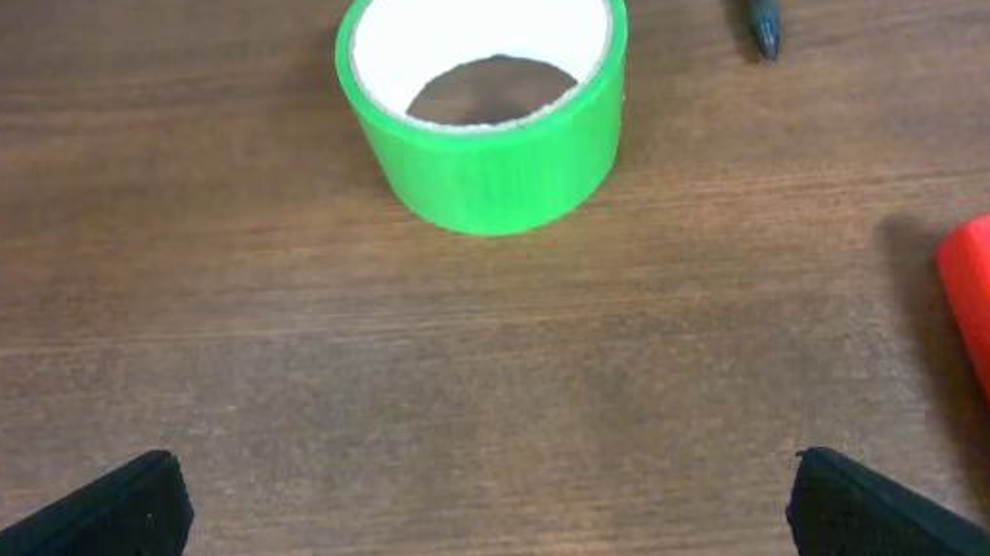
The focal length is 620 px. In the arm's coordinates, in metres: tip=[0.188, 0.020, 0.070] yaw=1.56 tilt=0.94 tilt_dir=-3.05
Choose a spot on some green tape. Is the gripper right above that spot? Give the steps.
Green tape: pixel (489, 177)
Spot straight below the gripper: (532, 528)
Offset right in the picture: about -0.009 m
Offset up in the picture: about 0.092 m
Picture right, in the arm's axes = (cos(yaw), sin(yaw)) = (cos(1.56), sin(1.56)) = (0.011, 1.000)
Picture up, in the arm's axes = (-sin(yaw), cos(yaw)) = (-1.000, 0.011)
Move = offset right * picture right + offset up * picture up = -0.009 * (0.011, 1.000) + 0.092 * (-1.000, 0.011) = (-0.092, -0.008) m
New position = tip + move = (0.188, 0.020) + (-0.092, -0.008) = (0.096, 0.012) m
Distance to move = sqrt((-0.092)^2 + (-0.008)^2) = 0.092 m
Lined up (within 0.02 m)? 0.092 >= 0.02, so no
